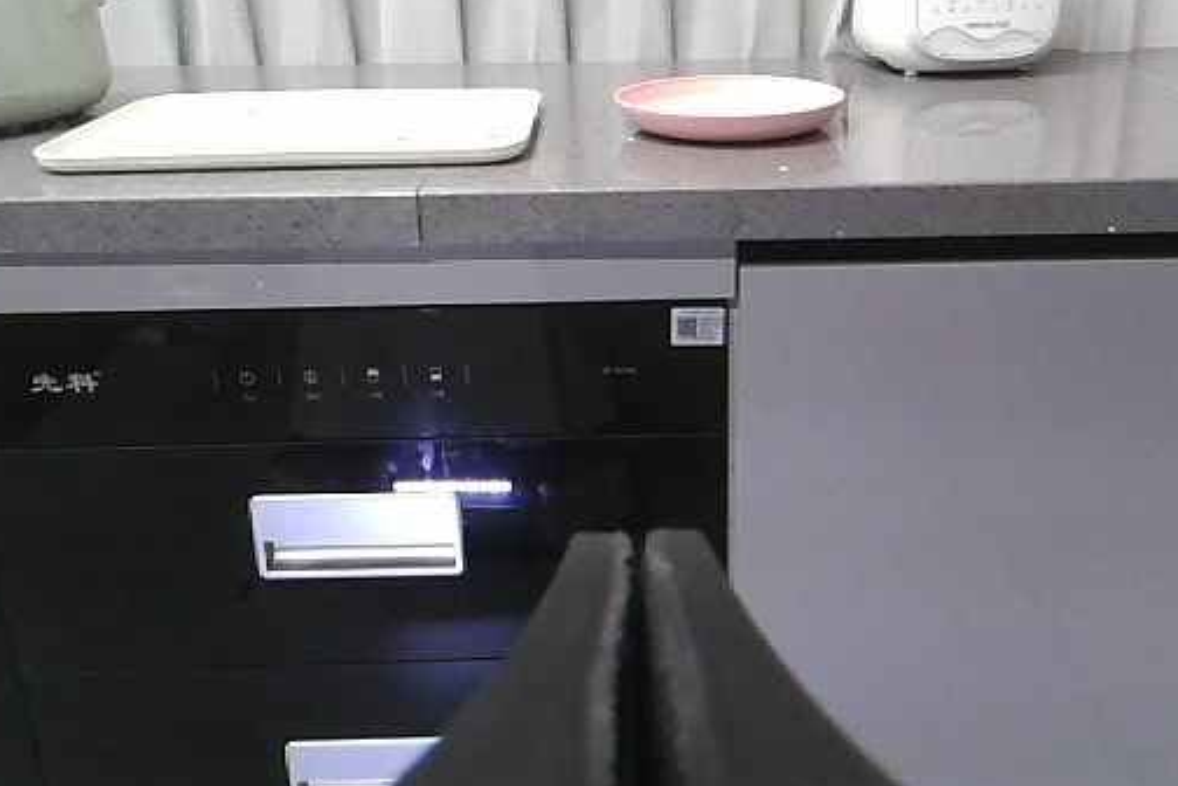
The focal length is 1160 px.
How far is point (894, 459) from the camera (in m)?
0.894
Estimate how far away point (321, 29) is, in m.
1.387
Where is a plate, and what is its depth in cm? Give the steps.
Pixel: (487, 136)
Opposite edges: (61, 133), (531, 123)
Size in the image = √((531 - 61)² + (133 - 123)²) = 470 px
Physical size ≈ 38.2 cm
Distance = focal length × physical size / size in the image = 1160 × 38.2 / 470 = 94.3 cm
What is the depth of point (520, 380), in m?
0.876
